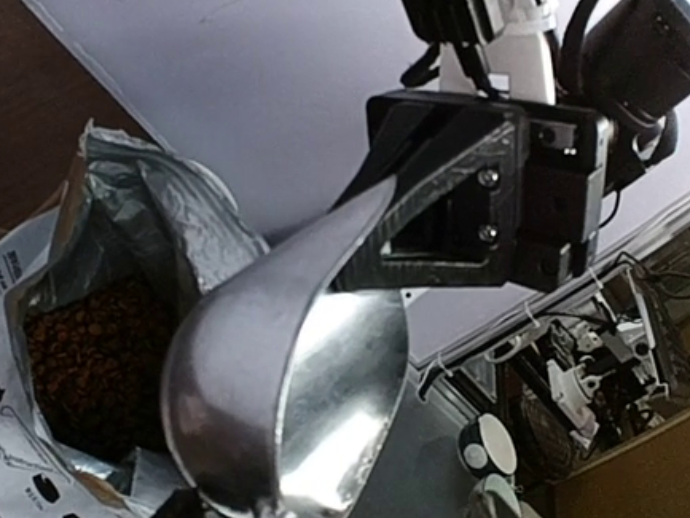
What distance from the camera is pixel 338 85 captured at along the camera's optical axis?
688 mm

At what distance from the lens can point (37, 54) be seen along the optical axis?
0.599 metres

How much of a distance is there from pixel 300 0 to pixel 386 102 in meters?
0.515

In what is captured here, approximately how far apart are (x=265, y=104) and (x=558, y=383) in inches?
41.88

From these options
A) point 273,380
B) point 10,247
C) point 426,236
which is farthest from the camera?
point 10,247

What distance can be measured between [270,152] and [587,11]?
0.575 m

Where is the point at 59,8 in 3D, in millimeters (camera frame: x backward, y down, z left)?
(-686, -385, 441)

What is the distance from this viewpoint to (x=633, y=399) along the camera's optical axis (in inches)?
140.30

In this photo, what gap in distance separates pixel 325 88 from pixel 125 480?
0.589m

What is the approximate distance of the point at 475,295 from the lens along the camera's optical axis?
2.659 feet

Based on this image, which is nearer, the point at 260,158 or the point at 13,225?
the point at 13,225

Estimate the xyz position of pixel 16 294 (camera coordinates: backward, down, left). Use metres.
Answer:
(-0.176, 0.014, 0.124)

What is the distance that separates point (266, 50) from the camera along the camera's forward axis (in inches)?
26.74

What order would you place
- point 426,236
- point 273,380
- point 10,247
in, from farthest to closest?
point 10,247 > point 426,236 > point 273,380

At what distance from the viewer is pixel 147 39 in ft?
2.277

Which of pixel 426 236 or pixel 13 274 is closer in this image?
pixel 426 236

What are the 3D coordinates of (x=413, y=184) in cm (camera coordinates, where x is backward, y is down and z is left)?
(-15.8, -2.2, -2.0)

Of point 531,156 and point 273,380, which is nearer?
point 273,380

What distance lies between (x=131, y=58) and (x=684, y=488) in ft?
9.669

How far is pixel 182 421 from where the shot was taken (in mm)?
85

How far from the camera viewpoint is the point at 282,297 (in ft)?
0.292

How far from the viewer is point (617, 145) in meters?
0.269

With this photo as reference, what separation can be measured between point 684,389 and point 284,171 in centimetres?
64.8
